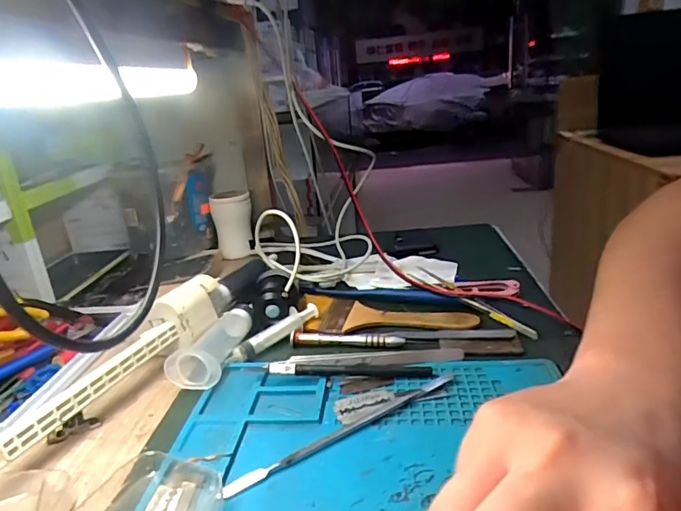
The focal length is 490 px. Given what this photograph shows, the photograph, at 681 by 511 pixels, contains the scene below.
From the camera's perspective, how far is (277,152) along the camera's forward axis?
0.599 m

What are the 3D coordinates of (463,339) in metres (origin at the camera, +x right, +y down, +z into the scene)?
(0.097, 0.066, 0.397)

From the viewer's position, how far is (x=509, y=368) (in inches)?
13.92

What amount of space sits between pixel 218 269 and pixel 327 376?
32.4 cm

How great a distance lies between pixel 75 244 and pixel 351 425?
0.540 metres

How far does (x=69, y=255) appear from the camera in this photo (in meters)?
0.670

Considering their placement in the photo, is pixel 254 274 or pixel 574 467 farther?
pixel 254 274

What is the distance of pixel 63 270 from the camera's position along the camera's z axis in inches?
26.33

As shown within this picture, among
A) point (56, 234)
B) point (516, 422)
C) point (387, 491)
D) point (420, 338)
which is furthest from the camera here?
point (56, 234)

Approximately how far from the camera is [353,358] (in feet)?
1.201

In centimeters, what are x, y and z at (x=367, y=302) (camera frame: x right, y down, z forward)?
(2.5, 4.4, 46.9)

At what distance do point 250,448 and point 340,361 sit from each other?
0.312 feet

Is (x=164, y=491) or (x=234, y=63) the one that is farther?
(x=234, y=63)

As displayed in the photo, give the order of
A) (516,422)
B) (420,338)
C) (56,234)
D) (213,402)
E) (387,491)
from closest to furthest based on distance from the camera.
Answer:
(516,422), (387,491), (213,402), (420,338), (56,234)

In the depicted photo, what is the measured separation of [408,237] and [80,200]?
44.4 centimetres

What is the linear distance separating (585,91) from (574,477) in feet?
4.068

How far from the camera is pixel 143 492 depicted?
0.261 metres

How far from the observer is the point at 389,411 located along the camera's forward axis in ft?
1.043

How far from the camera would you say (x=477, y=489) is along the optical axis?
17.7cm

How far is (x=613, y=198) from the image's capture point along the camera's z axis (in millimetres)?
1074

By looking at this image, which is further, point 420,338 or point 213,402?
point 420,338

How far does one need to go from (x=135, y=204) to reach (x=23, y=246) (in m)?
0.137

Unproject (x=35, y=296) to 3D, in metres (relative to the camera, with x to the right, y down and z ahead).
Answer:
(-0.314, 0.042, 0.489)
